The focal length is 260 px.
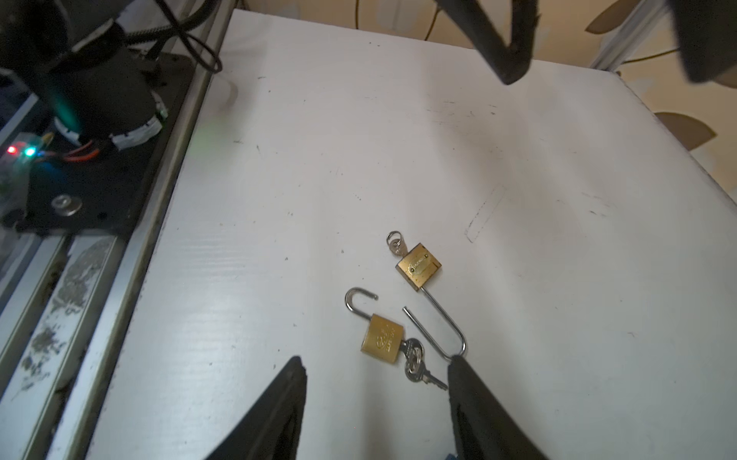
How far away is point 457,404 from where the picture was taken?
7.1cm

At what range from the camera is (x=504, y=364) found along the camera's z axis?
196mm

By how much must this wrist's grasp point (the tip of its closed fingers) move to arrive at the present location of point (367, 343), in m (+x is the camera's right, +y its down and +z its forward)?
(-0.006, 0.026, 0.080)

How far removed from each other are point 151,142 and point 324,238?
0.164m

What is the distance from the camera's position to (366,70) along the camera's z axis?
0.352 m

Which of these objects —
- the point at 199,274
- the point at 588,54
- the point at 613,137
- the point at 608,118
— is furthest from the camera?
the point at 588,54

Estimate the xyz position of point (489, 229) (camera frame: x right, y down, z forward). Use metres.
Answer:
(0.111, 0.006, 0.258)

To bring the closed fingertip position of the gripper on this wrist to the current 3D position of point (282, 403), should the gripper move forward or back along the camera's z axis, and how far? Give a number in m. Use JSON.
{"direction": "back", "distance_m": 0.019}

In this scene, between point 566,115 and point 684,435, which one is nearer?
point 684,435

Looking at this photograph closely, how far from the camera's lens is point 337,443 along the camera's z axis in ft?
0.506

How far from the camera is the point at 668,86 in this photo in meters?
0.470

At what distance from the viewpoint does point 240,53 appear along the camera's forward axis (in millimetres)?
316

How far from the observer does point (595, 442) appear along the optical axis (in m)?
0.182

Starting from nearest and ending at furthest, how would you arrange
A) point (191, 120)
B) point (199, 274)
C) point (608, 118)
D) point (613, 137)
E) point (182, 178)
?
point (199, 274) < point (182, 178) < point (191, 120) < point (613, 137) < point (608, 118)

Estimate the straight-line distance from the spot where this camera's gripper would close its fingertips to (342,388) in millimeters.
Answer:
92

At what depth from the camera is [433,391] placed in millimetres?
178

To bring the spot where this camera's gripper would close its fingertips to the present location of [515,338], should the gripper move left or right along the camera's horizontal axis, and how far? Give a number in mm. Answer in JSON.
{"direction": "right", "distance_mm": 112}

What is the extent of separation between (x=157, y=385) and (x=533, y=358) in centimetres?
25.7

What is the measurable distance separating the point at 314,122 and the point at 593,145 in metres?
0.392

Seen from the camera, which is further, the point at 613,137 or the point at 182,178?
the point at 613,137

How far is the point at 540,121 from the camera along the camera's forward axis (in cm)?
37.8

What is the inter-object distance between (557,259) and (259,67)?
0.388m

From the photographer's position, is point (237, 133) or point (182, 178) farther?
point (237, 133)

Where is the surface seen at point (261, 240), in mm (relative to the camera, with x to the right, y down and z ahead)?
(-93, 13, 206)

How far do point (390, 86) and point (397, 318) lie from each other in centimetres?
28.0

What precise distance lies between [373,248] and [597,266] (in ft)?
0.759

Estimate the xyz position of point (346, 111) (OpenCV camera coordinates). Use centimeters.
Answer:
(-3.7, -12.3, 30.2)
